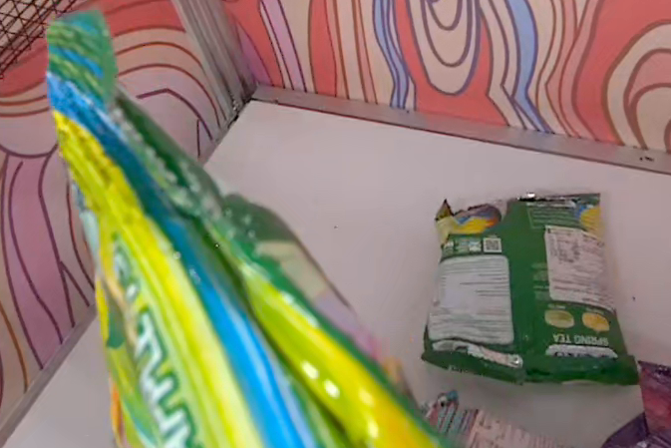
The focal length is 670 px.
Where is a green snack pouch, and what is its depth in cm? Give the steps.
Pixel: (525, 320)
Edge pixels: (530, 381), (533, 196)
Apparent span = sqrt((533 - 530)^2 + (381 - 196)^2) = 185 px
True span ≈ 13.8 cm
Depth = focal length * true span / apparent span = 670 * 13.8 / 185 = 50.0 cm
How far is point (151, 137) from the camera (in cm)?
9.0
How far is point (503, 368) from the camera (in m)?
0.454
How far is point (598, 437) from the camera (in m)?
0.429
